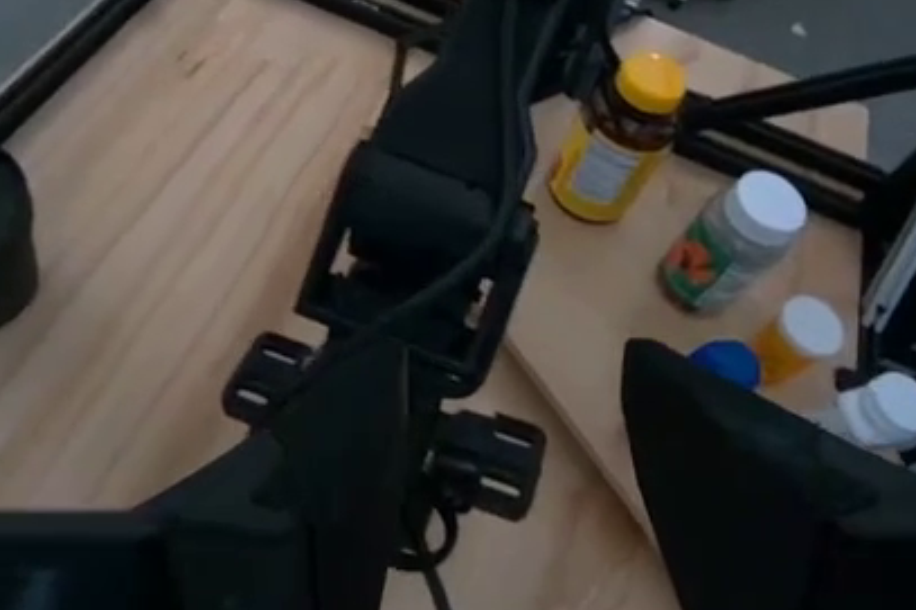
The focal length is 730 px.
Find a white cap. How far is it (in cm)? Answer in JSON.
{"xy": [761, 199], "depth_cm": 47.9}
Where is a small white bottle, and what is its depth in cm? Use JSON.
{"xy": [878, 415], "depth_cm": 45.2}
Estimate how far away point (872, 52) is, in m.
2.311
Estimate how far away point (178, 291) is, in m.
0.542
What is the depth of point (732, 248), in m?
0.491
